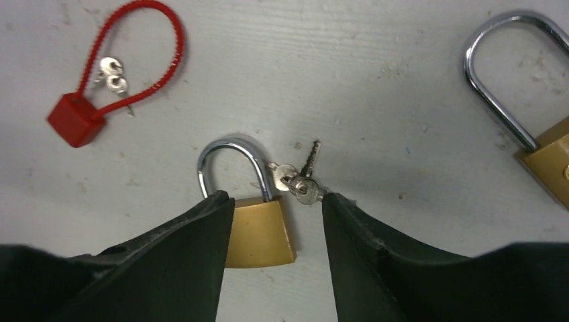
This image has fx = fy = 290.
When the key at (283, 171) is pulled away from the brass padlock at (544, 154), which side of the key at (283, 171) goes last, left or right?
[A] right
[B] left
A
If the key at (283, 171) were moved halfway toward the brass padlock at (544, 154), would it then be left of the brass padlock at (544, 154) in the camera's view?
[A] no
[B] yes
B
